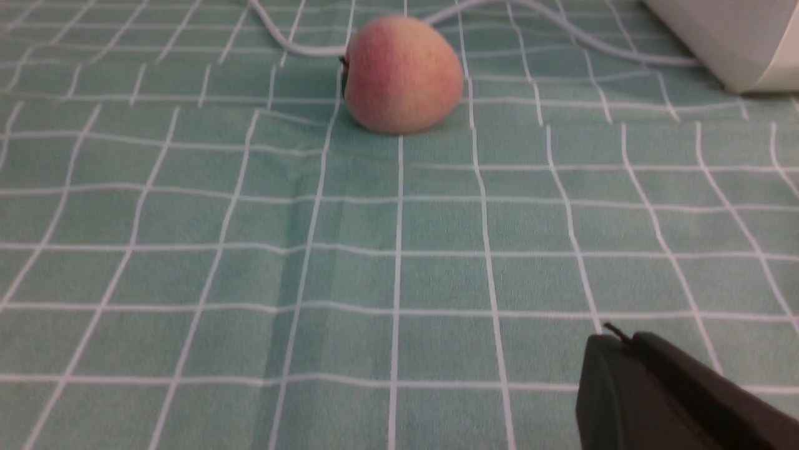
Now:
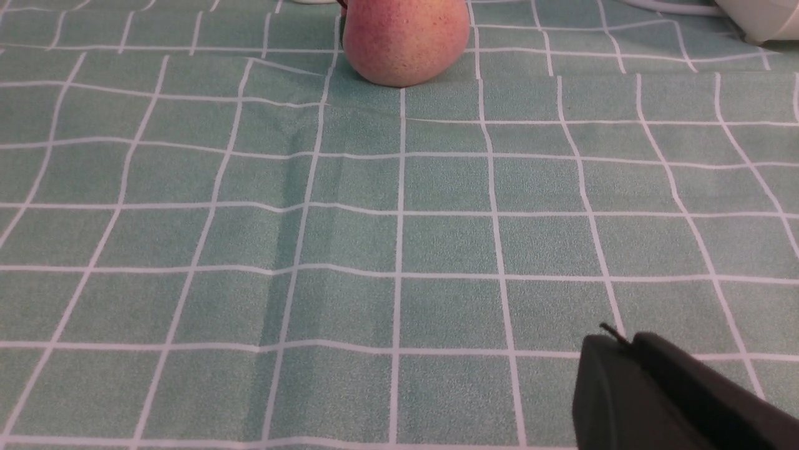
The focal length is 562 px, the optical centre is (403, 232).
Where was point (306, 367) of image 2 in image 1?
[307, 400]
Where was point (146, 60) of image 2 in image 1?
[158, 111]
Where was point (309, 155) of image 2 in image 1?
[312, 199]
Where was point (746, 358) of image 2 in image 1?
hidden
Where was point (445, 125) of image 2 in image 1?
[440, 170]
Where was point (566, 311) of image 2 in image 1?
[556, 346]
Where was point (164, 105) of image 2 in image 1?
[175, 153]
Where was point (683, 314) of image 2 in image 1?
hidden
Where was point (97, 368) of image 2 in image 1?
[108, 401]
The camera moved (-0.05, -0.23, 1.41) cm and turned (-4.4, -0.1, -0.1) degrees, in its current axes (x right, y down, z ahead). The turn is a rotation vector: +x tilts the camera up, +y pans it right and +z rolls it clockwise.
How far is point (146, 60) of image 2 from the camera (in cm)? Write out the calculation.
Same point in image 1: (158, 111)
Lens distortion: small
Corrected for the turn = (158, 111) rotated by (4.4, 0.1, 0.1) degrees = (155, 65)
Disparity in x = 155 − 146 = 9 px, too small to triangulate
Estimated depth ≈ 33.5 cm
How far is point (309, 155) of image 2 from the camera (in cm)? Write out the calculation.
Same point in image 1: (312, 199)
Lens distortion: small
Corrected for the turn = (312, 199) rotated by (4.4, 0.1, 0.1) degrees = (312, 155)
Disparity in x = 312 − 309 = 3 px, too small to triangulate
Estimated depth ≈ 29.2 cm
